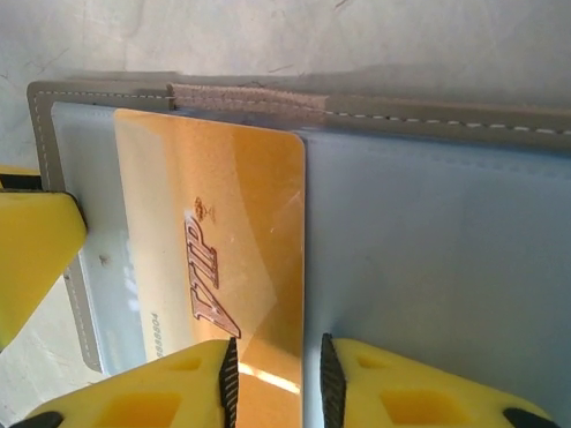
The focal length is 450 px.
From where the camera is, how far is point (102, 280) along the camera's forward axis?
0.141 meters

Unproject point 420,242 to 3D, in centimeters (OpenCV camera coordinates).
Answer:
(2.3, 0.5, 7.8)

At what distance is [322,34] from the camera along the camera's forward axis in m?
0.082

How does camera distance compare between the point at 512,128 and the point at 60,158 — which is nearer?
the point at 512,128

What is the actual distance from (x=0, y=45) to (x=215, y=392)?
0.454ft

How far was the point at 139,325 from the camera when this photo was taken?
136 mm

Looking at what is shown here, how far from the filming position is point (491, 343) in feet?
0.257

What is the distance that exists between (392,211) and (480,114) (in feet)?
0.069

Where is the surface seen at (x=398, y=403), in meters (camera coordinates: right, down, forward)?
(0.018, 0.030, 0.073)

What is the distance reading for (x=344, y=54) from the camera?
0.081 metres

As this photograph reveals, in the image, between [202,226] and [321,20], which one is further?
[202,226]

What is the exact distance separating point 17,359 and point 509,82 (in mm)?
269

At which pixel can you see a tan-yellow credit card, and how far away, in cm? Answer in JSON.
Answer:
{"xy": [213, 203], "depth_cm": 9.9}

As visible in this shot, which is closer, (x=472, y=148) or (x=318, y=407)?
(x=472, y=148)

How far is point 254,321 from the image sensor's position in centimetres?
10.4

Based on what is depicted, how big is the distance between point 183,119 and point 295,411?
71mm

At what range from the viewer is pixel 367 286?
86mm

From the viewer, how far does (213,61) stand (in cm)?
9.8
